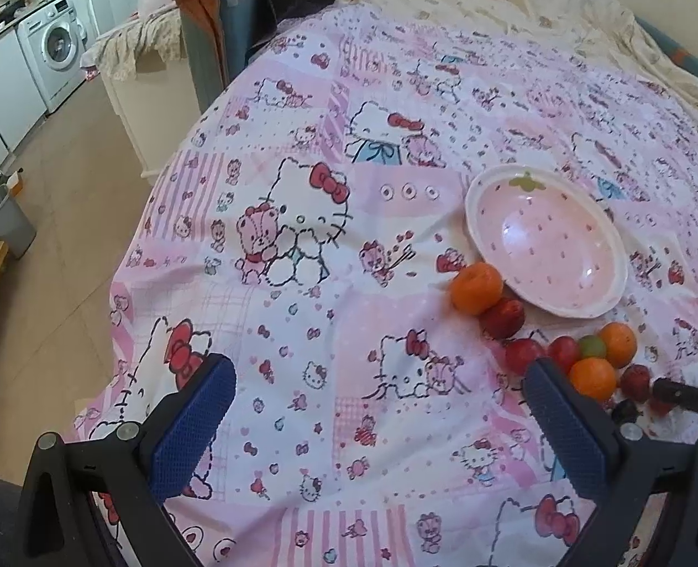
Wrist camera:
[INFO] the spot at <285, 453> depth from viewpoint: 201 millimetres
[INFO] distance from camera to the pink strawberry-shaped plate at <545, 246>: 319 millimetres
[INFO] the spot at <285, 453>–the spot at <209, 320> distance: 106 millimetres
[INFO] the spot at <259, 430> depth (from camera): 204 millimetres
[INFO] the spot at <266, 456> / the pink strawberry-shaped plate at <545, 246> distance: 327 millimetres
